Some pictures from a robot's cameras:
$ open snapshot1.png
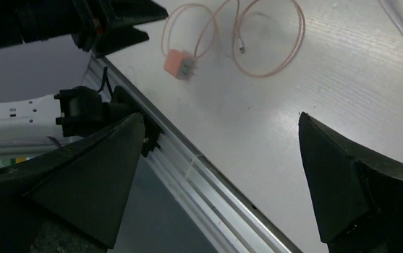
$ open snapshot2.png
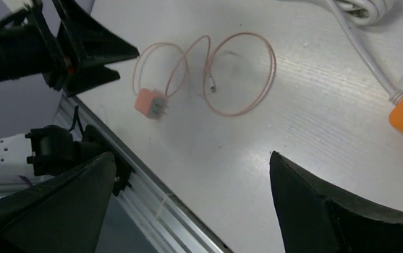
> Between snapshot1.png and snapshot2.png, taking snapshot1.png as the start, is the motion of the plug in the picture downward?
yes
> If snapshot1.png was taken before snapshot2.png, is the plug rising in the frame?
no
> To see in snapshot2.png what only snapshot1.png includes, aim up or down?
down
